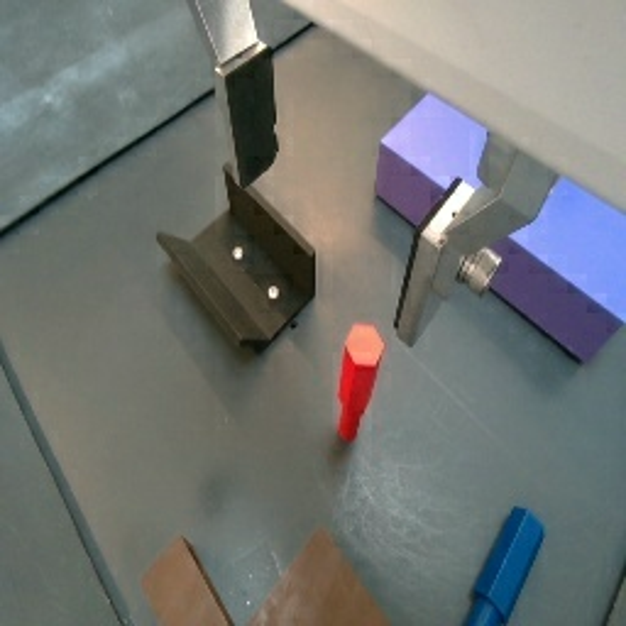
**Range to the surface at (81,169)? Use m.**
The surface at (81,169) sits about 0.422 metres away.

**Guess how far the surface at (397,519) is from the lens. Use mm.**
The surface at (397,519) sits about 277 millimetres away.

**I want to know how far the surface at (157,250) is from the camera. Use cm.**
38.6 centimetres.

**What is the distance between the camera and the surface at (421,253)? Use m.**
0.115 metres or so.

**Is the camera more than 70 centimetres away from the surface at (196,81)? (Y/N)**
N

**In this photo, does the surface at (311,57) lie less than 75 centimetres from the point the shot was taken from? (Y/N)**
Y

